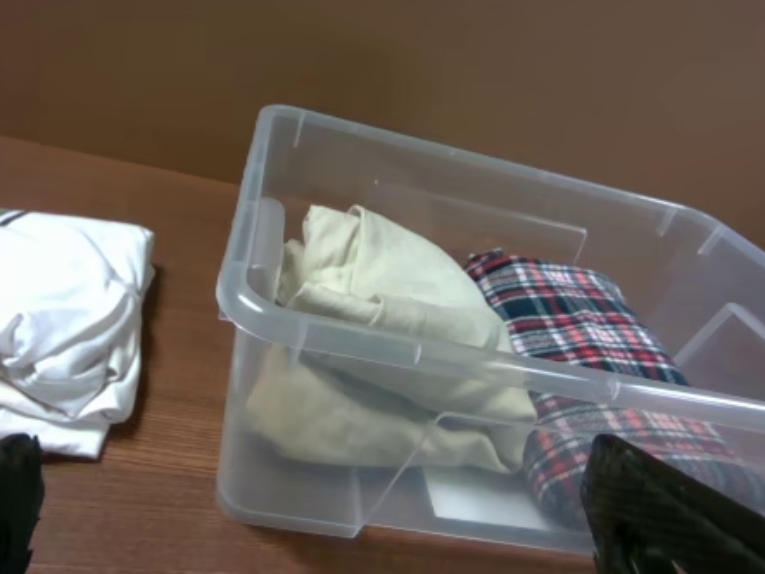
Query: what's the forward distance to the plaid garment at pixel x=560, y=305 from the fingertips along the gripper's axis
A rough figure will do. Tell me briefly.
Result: Approx. 28 cm.
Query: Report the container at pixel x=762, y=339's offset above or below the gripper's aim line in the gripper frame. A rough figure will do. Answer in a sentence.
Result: The TCP, moving up or down in gripper coordinates to center on the container at pixel x=762, y=339, needs to go 15 cm down.
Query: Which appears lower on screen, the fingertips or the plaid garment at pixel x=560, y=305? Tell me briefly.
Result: The fingertips are lower in the shot.
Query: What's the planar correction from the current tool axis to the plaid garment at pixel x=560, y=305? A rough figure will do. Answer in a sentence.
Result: Move the gripper 17 cm to the right and 13 cm down.
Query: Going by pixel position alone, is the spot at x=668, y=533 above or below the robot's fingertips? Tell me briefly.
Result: In the shot, the spot at x=668, y=533 is below the robot's fingertips.
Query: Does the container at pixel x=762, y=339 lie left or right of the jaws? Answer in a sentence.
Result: For the container at pixel x=762, y=339, it's right.
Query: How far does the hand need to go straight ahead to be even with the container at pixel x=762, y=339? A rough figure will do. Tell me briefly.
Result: About 26 cm, forward only.
